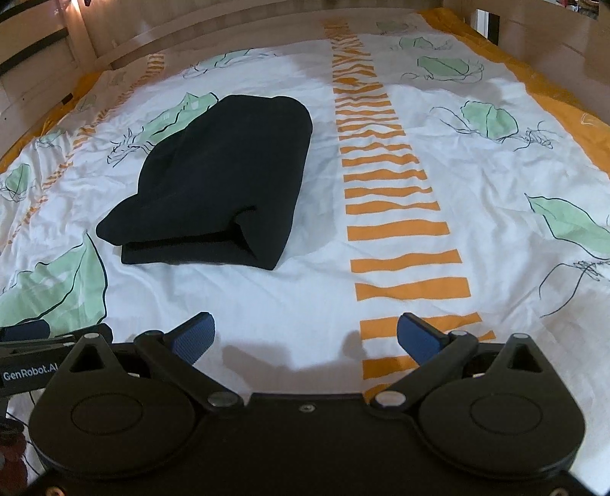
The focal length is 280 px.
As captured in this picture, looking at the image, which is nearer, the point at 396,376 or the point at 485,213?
the point at 396,376

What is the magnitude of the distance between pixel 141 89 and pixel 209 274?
101.3 centimetres

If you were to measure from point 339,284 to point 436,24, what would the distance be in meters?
1.10

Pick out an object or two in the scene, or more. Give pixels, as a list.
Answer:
- orange striped band [385,179]

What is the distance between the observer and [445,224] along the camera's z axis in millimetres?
246

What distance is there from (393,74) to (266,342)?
56.9cm

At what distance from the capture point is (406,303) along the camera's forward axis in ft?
0.68

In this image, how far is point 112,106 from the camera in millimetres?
771

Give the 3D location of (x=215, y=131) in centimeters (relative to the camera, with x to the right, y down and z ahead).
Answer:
(-11.3, -14.4, 30.9)

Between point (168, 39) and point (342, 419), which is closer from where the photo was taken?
point (342, 419)

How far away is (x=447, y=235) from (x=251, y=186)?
0.18 metres

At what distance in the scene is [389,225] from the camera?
0.839 feet

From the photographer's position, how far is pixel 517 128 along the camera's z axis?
0.33 meters

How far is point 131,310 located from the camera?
24.0cm

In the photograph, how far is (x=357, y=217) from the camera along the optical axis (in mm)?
266

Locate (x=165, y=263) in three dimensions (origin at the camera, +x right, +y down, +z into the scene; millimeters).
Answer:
(-150, 14, 270)

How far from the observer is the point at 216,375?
7.67 inches

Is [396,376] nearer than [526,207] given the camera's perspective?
Yes
